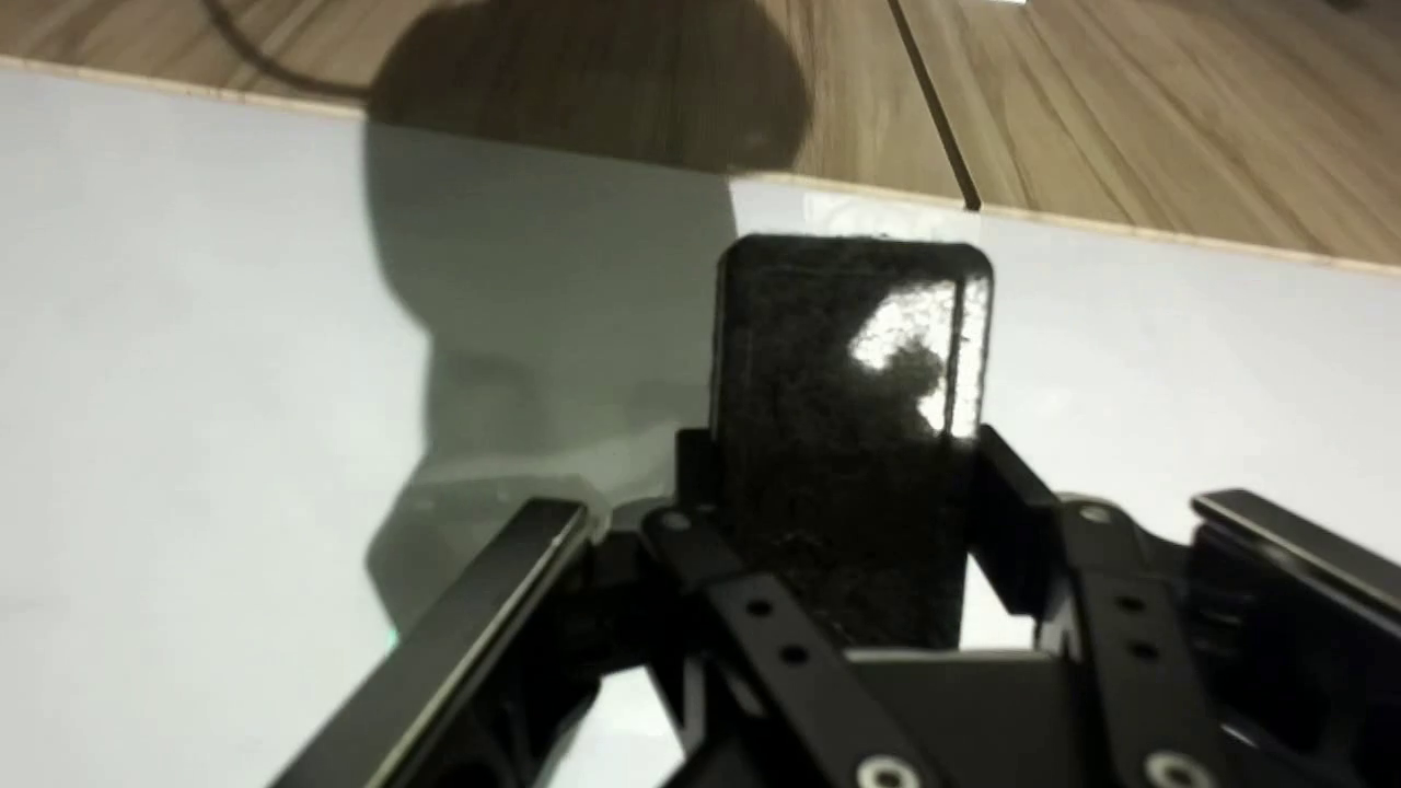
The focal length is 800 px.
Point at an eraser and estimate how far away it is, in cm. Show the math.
Pixel: (843, 437)
Endpoints: (710, 430), (969, 449)
Size in pixels = √((969 - 710)² + (449 - 430)²) = 260 px
Real size ≈ 5.1 cm
Depth = focal length · real size / size in pixels = 800 · 5.1 / 260 = 15.7 cm
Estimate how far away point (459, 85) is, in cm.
49.1
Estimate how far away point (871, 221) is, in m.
0.460
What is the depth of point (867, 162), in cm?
48.7
